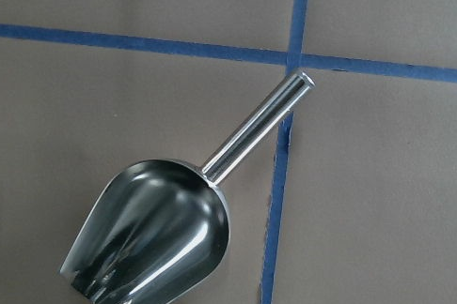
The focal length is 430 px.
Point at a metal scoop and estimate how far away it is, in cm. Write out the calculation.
Location: (152, 237)
Endpoints: (88, 298), (309, 78)
Size in pixels = sqrt((309 - 88)**2 + (298 - 78)**2) = 312 px
Real size ~ 23.3 cm
Distance from the camera = focal length * real size / size in pixels = 430 * 23.3 / 312 = 32.1 cm
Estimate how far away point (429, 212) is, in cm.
33.7
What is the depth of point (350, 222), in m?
0.340
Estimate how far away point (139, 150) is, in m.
0.341
